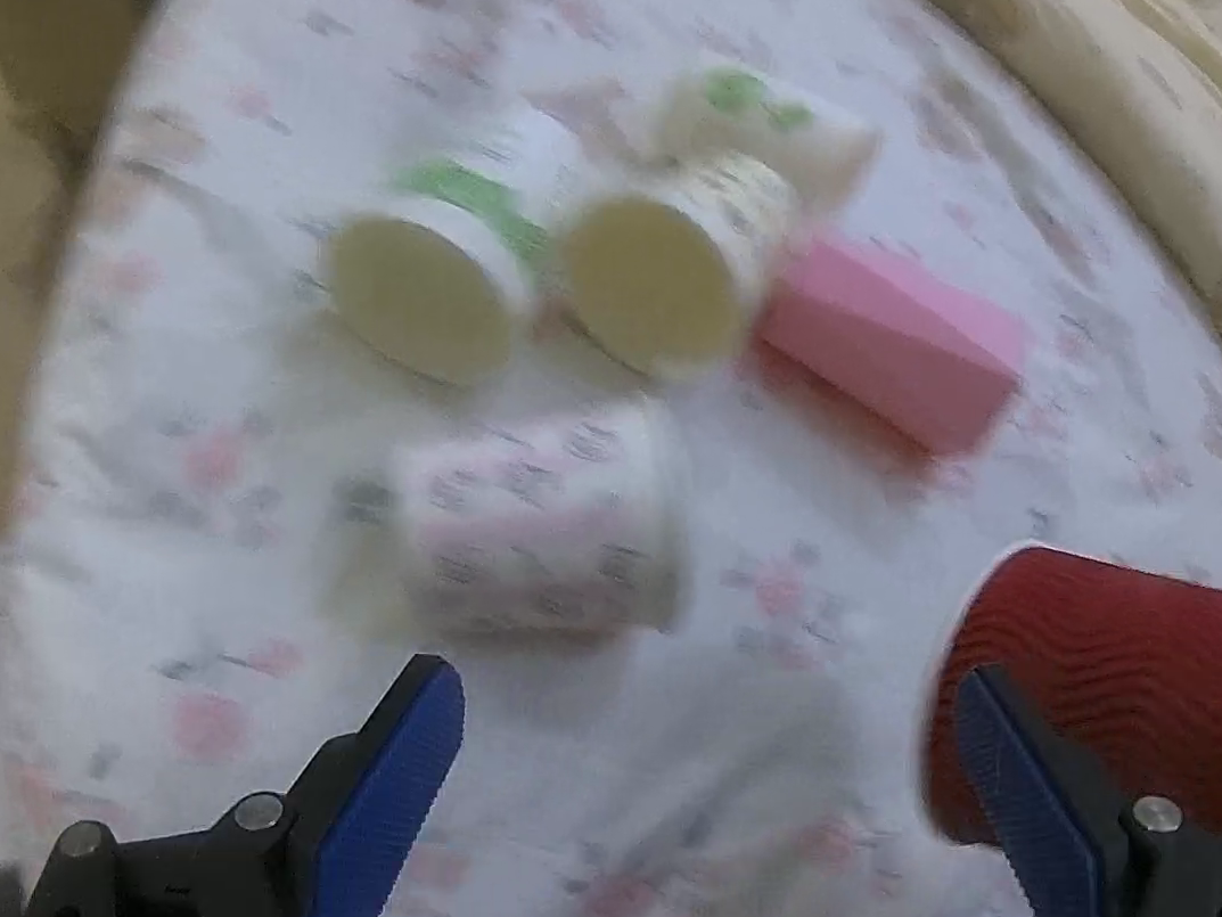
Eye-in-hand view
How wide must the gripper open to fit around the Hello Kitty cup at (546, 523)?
73 mm.
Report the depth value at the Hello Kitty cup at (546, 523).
169 mm.
